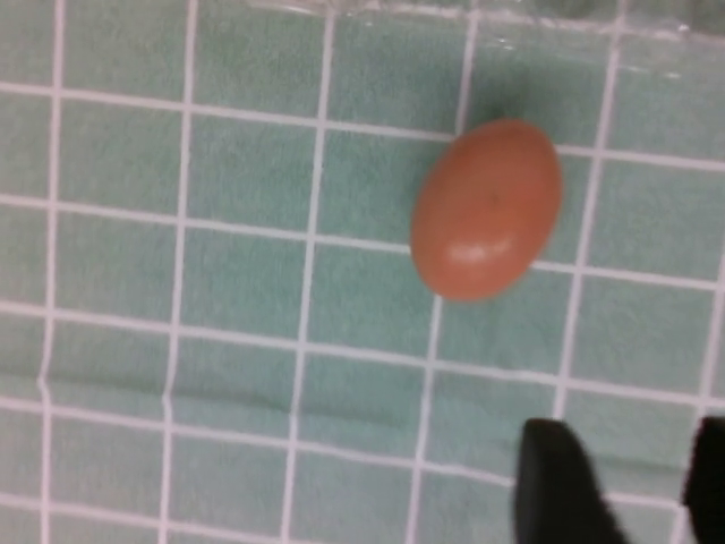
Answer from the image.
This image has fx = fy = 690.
- What is the distance between the camera and the spot at (281,458)? Give it in mm.
- around 272 mm
- What's the z-distance of the spot at (647,374) from the camera? Give it in mm.
- around 254 mm
- I'm trying to tell which is farther from the camera, the spot at (511,139) or the spot at (428,469).
- the spot at (428,469)
- How far is it from the spot at (281,458) over to the spot at (255,168)? Give it in mm.
- around 113 mm
- does the spot at (357,220) sit further than 400 mm away from the lens
Return a boolean.
- false
- How much is the distance from the spot at (511,139) to the spot at (647,374)? Give it in mm.
- around 104 mm
